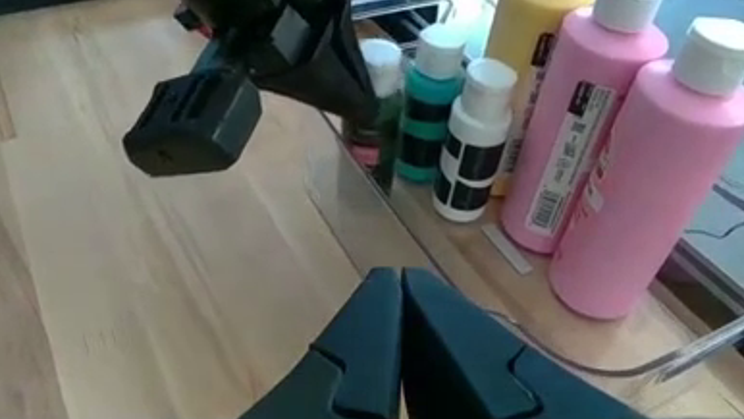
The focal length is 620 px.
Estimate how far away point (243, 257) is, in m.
0.356
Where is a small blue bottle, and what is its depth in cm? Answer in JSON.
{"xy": [436, 74], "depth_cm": 35.3}
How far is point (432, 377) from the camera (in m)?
0.077
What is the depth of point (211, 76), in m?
0.229
